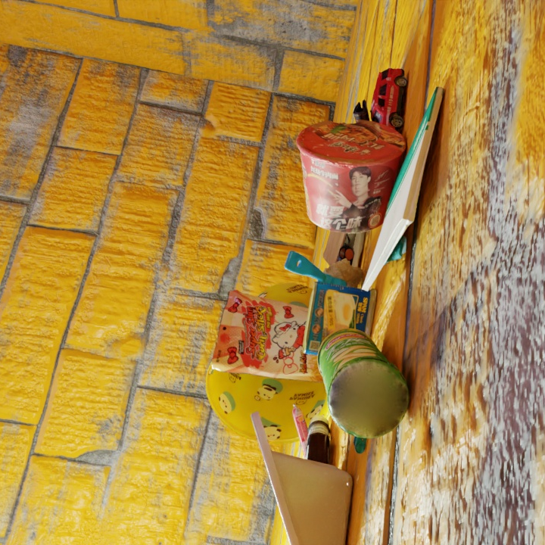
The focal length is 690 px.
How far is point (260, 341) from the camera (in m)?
1.014
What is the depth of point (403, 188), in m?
0.737
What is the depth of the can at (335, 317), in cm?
92.6
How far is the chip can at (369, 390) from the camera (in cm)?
69.1
